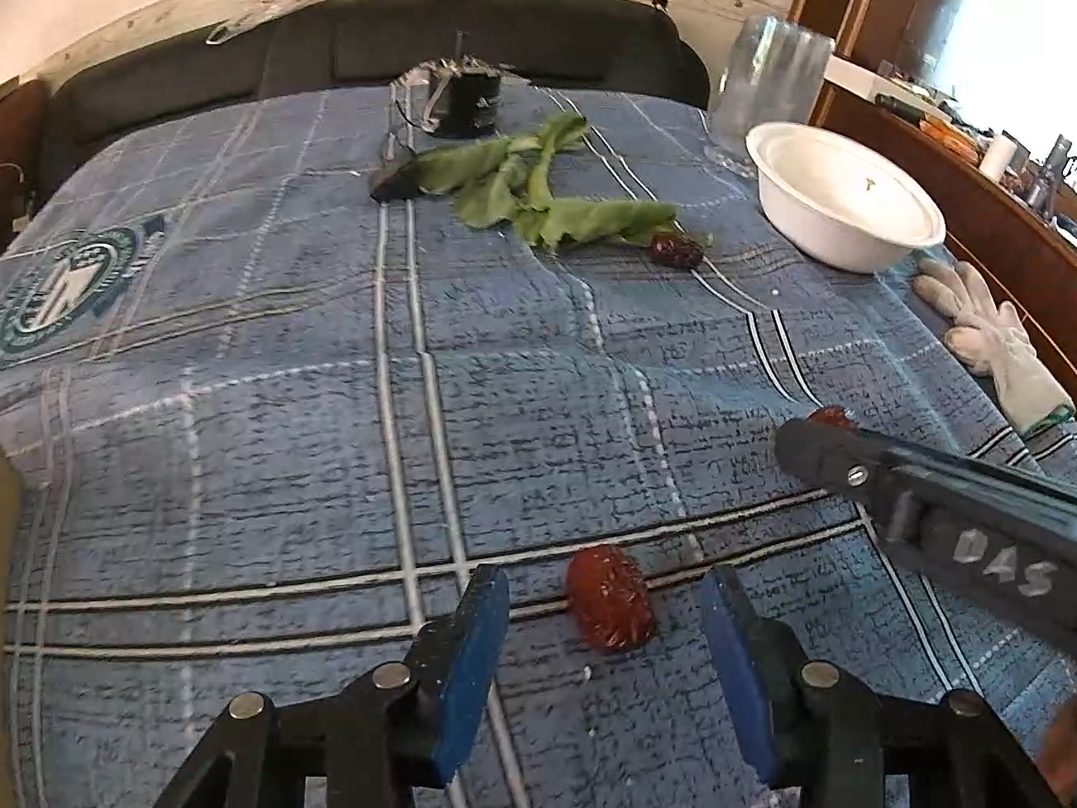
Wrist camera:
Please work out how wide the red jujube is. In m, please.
0.021 m
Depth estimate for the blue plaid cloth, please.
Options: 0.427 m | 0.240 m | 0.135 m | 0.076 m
0.135 m
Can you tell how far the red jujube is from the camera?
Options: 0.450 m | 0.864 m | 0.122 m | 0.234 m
0.122 m
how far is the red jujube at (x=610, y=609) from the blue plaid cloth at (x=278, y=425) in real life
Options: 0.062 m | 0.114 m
0.114 m
